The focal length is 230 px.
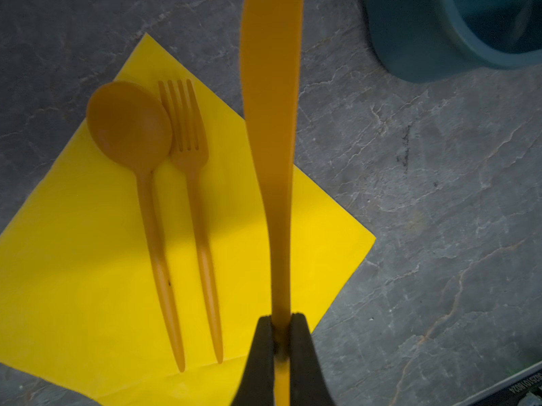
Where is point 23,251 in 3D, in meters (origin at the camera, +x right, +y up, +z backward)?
(-0.146, -0.027, -0.139)

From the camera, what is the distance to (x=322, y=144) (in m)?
0.165

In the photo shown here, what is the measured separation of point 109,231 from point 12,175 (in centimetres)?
5.7

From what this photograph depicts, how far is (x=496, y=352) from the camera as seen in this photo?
0.232 m

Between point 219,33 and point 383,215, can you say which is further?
point 383,215

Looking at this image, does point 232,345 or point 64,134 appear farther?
point 232,345

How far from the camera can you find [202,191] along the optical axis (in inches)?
6.01

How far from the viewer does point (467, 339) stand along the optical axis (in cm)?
22.1

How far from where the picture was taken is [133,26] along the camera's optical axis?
0.134 metres

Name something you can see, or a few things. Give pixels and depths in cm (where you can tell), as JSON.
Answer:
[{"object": "paper napkin", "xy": [52, 281], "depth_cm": 14.4}, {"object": "spoon", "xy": [130, 122], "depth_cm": 12.7}, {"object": "knife", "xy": [270, 140]}]

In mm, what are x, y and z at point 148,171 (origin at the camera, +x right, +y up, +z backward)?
(-74, 18, -141)

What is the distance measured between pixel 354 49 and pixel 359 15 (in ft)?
0.069

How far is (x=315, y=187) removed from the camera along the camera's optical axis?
0.552ft

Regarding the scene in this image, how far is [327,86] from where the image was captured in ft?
0.524

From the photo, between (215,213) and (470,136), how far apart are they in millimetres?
217

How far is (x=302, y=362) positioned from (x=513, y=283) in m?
0.280

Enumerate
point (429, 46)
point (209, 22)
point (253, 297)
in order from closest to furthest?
point (429, 46), point (209, 22), point (253, 297)

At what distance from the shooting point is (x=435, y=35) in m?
0.111
